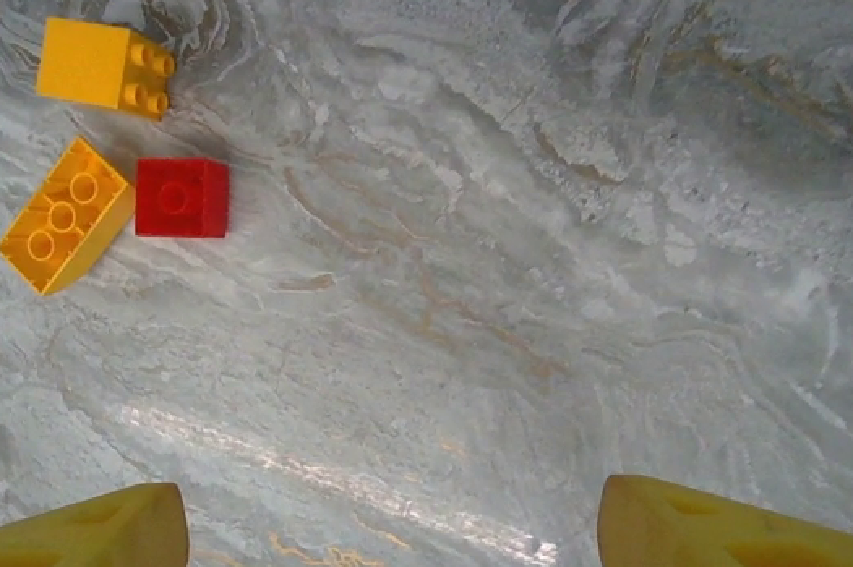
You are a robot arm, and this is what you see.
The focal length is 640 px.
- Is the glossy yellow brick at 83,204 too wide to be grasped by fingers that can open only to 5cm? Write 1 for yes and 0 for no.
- 0
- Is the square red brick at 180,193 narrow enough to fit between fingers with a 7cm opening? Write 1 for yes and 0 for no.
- 1
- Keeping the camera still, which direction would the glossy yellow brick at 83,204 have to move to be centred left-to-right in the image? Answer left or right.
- Right.
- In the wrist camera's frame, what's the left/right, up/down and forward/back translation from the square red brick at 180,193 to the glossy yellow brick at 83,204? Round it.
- 4cm left, 0cm down, 1cm forward.
